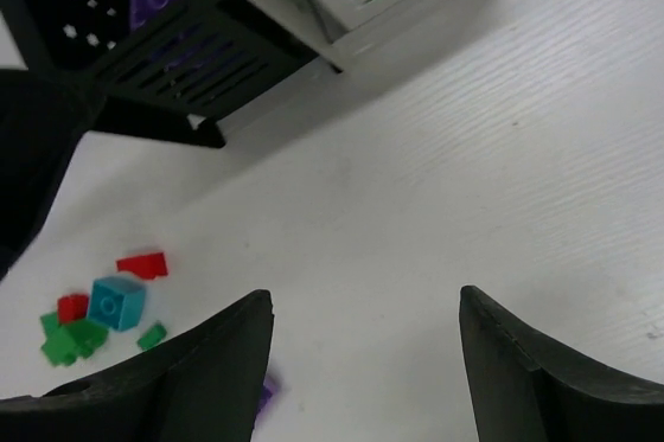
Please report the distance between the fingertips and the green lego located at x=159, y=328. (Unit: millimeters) approximately 270 mm
